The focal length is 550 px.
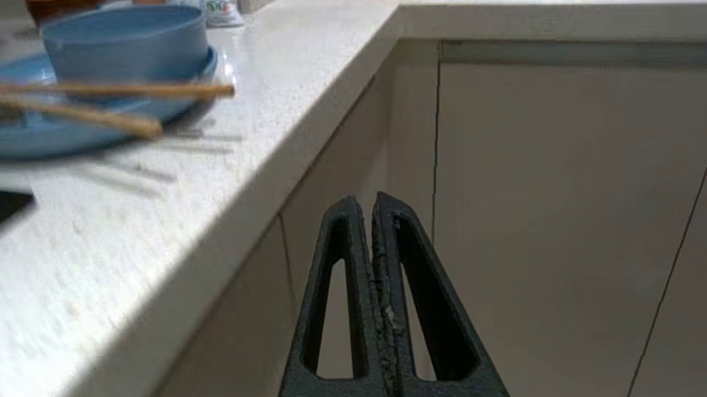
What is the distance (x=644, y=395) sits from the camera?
2.939ft

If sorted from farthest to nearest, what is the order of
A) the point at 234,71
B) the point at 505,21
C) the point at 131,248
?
the point at 505,21 → the point at 234,71 → the point at 131,248

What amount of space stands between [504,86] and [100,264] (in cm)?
60.0

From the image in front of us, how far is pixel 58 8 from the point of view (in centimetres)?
70.0

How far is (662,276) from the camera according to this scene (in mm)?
779

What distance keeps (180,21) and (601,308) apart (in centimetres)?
70.9

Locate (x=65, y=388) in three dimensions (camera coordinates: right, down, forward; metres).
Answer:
(-0.094, 0.062, 0.167)

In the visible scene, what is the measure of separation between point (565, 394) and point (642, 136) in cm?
47.9

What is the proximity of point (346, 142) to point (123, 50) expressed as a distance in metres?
0.255

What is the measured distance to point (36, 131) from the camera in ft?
1.049

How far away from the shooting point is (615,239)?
0.770 m

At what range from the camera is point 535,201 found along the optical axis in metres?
0.781

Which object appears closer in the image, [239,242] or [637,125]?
[239,242]

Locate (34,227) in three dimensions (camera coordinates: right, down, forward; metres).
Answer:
(-0.157, 0.014, 0.254)

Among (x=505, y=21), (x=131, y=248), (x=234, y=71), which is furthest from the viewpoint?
(x=505, y=21)

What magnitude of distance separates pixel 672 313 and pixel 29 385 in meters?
0.859

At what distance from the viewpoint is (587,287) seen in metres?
0.820

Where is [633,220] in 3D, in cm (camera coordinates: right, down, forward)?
(36.9, 3.1, 75.0)

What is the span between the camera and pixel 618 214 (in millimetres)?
753

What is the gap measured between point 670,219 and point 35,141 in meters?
0.736

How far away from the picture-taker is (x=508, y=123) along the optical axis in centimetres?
73.9
